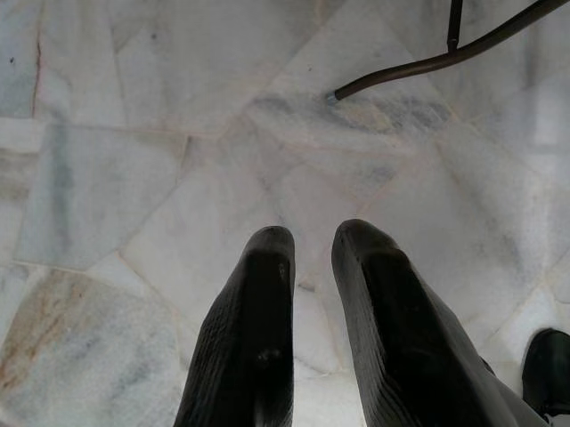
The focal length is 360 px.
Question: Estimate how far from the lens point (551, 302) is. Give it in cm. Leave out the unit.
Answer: 61.8

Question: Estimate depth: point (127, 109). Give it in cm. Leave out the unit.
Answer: 82.8

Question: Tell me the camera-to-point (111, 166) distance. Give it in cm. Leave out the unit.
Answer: 80.3

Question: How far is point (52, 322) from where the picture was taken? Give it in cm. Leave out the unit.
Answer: 75.0

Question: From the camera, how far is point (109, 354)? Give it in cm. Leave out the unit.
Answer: 71.9

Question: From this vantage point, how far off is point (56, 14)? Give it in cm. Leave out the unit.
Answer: 89.3

